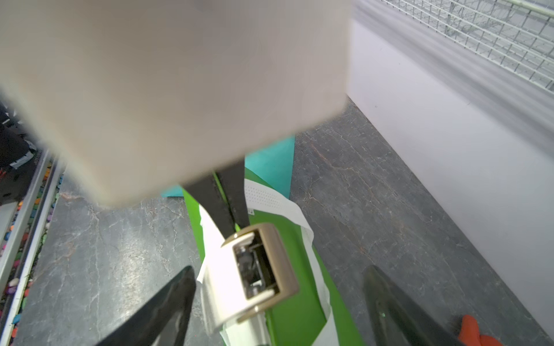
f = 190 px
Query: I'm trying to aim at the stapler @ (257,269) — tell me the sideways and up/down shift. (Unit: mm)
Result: left: 9 millimetres, up: 22 millimetres
